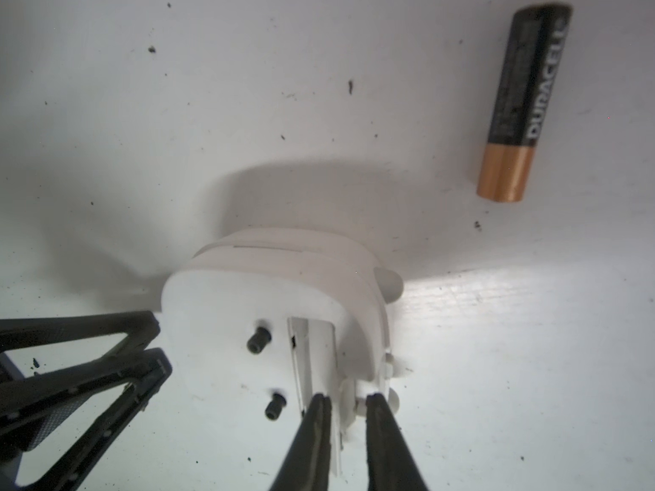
the spot at (545, 321) or the spot at (73, 202) farther away = spot at (73, 202)
the spot at (472, 437)/the spot at (295, 447) farther from lens = spot at (472, 437)
distance the spot at (481, 12) to the spot at (73, 202) (centimeters) = 21.4
nearest to cam (the spot at (481, 12)|the spot at (233, 348)) = spot at (481, 12)
the spot at (244, 45) depth (from camera) (centimeters) = 11.0
